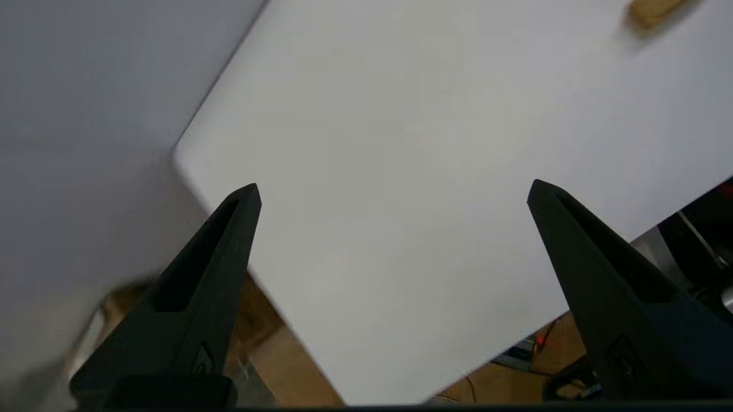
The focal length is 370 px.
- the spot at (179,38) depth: 20.1 inches
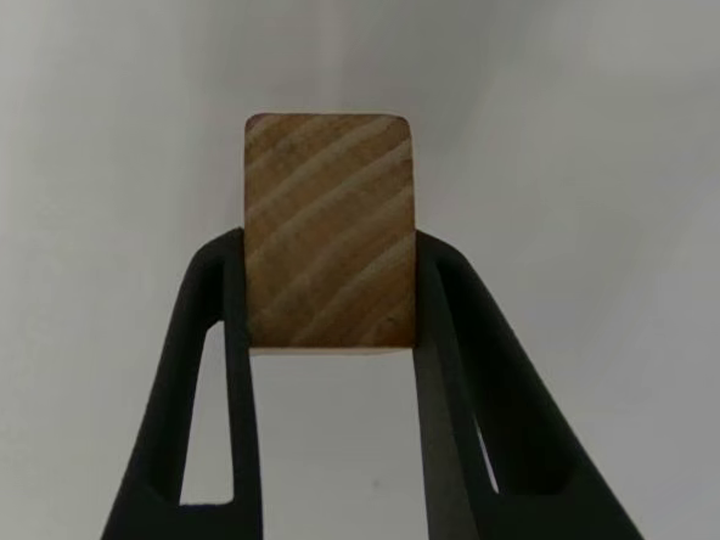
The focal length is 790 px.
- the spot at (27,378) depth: 8.0 inches
